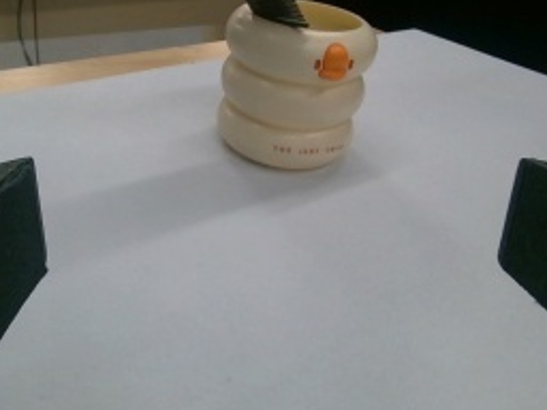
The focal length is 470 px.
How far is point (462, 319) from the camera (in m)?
0.24
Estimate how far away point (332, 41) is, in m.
0.28
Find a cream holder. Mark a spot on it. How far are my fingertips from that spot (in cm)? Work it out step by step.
Where the fingertips would meet: pixel (261, 197), depth ≈ 11.4 cm
Cream holder: pixel (295, 82), depth ≈ 29.2 cm
Ahead = object depth − fingertip depth = 29.2 − 11.4 = 17.8 cm
Right of the fingertips ≈ 3.7 cm
Down from the fingertips ≈ -6.1 cm
Distance = √(ahead² + right² + down²) = √(17.8² + 3.7² + (-6.1)²) = 19.2 cm
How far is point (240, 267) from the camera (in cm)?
25.3
